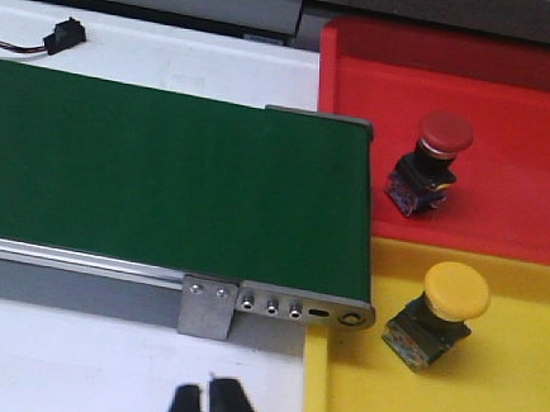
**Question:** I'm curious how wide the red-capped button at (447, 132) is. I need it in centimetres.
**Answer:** Around 3.5 cm

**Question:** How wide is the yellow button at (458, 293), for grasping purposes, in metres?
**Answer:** Around 0.036 m

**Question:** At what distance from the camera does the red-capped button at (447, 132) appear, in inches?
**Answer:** Around 17.1 in

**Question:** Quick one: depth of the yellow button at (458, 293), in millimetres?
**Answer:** Around 360 mm

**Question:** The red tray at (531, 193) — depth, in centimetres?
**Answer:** Around 51.6 cm

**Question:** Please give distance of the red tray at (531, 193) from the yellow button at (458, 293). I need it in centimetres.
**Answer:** Around 21.2 cm

